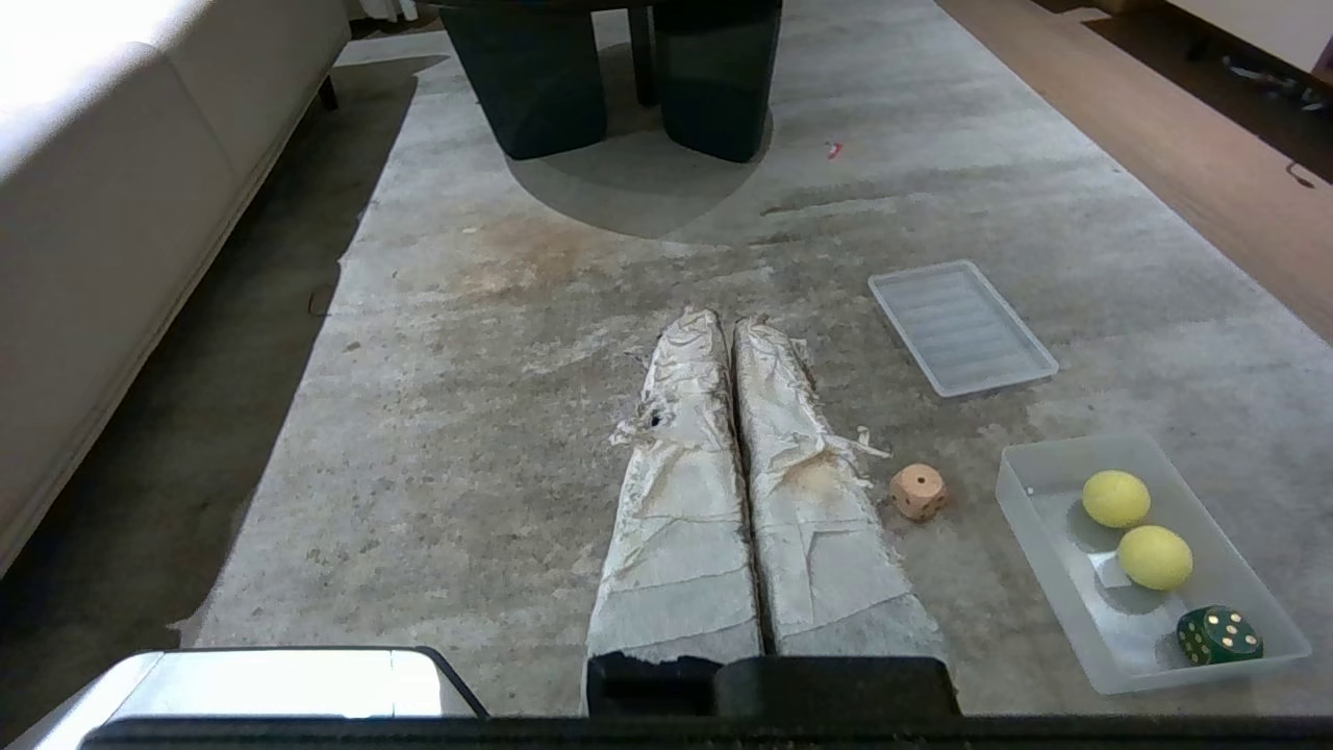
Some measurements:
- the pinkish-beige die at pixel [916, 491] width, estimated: 66 mm
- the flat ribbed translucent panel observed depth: 1036 mm
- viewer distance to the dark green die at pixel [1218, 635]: 646 mm
